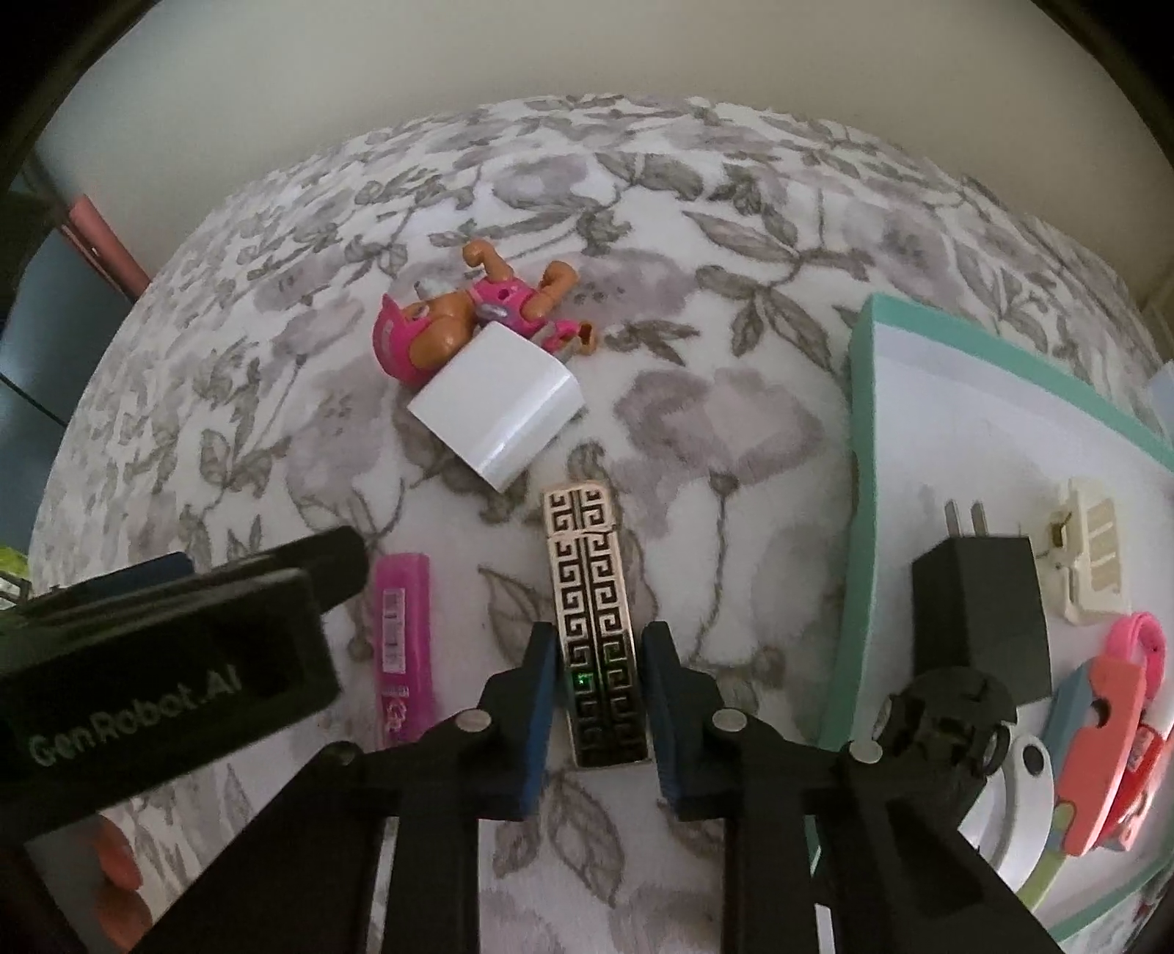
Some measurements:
Query: Output the position of the black adapter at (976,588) relative to the camera: x, y, z in inches, axes x right, y down, z forward.
Result: (3.9, 0.7, 3.4)
Query: Identify the patterned lighter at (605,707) and give its position relative to the camera as x, y, z in inches, using the axes x right, y down, z forward.
Result: (0.1, 1.9, 4.2)
